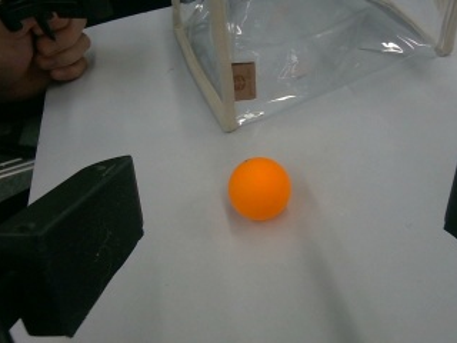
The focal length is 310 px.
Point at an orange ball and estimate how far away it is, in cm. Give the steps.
Pixel: (259, 189)
Endpoints: (260, 157), (260, 220)
Apparent span = 220 - 157 = 63 px
True span ≈ 3.9 cm
Depth = focal length * true span / apparent span = 310 * 3.9 / 63 = 19.2 cm
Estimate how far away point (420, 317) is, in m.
0.164
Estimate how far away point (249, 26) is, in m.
0.375
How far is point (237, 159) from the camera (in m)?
0.245
